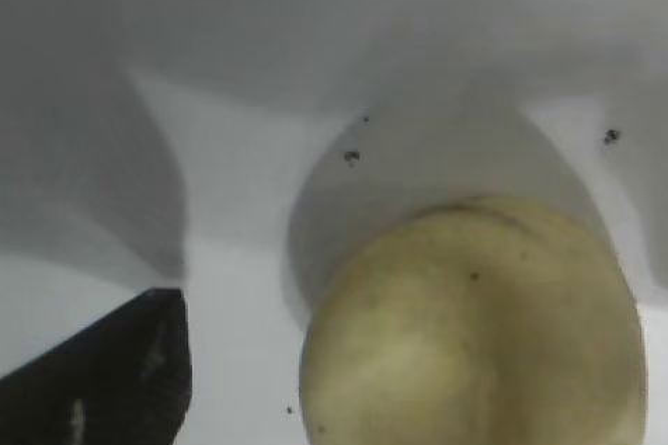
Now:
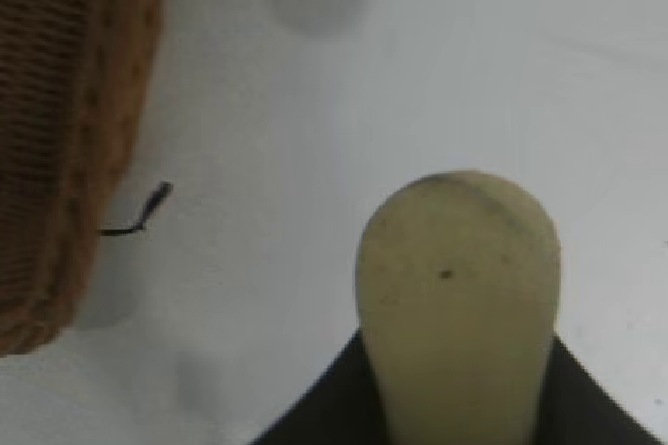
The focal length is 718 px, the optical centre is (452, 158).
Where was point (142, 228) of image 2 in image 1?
out of view
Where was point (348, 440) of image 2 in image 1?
on the gripper
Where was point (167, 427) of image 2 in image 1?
out of view
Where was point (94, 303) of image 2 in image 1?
out of view
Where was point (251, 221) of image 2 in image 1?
out of view
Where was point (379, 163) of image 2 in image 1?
out of view
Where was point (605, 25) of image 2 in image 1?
out of view
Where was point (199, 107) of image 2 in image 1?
out of view
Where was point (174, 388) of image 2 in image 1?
out of view
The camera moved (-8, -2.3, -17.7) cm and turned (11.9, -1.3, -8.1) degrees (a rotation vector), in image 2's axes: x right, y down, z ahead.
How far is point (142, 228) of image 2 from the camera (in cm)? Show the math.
Match in image 1: out of view, so can't triangulate
Depth by eye ≈ 31.4 cm
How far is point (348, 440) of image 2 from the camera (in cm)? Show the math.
Match in image 1: it moves with the camera, so can't triangulate
Depth by eye ≈ 7.6 cm
